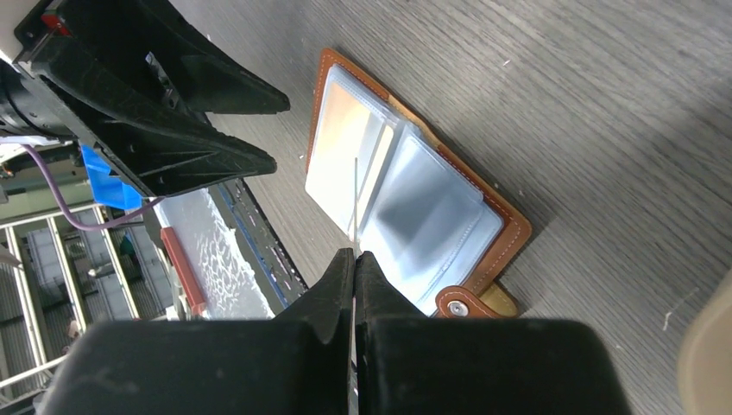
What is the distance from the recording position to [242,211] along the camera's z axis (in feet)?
1.451

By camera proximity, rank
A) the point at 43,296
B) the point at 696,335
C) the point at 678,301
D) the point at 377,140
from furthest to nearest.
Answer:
the point at 43,296 > the point at 377,140 > the point at 678,301 > the point at 696,335

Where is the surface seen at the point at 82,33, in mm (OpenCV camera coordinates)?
(-139, -89, 184)

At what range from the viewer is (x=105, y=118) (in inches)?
7.72

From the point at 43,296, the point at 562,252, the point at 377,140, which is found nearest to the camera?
the point at 562,252

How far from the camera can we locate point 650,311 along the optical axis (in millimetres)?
132

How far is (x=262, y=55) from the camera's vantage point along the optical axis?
0.988 ft

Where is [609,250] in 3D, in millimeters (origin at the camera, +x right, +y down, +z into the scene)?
(92, 14, 136)

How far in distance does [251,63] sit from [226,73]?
0.092 m

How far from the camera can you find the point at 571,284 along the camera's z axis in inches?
5.98

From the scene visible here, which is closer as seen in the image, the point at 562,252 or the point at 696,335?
the point at 696,335

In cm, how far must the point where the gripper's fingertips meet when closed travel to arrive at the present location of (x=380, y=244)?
8.0

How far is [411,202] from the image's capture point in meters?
0.195

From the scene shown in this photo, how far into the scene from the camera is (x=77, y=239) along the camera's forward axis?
3.722 metres

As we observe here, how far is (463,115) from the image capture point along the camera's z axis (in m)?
0.170

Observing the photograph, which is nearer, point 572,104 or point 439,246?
point 572,104

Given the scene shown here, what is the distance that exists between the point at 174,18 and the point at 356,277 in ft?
0.676

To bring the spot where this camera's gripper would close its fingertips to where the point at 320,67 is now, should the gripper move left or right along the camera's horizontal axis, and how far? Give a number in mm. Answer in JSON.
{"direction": "left", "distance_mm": 22}

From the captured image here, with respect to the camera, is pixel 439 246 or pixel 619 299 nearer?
pixel 619 299

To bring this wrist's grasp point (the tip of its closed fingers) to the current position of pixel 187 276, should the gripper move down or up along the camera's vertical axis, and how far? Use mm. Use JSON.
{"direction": "down", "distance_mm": 118}

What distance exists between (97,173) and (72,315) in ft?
10.860

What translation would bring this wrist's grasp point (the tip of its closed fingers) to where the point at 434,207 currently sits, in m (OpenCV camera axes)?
(0.039, -0.020, 0.033)

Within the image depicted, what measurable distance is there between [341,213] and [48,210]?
4.569 m

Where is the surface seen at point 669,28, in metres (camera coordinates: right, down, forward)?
(0.089, -0.053, 0.107)

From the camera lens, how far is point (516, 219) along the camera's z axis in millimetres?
152

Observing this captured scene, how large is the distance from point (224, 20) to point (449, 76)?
0.262 meters

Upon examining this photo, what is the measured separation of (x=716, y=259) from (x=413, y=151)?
118 millimetres
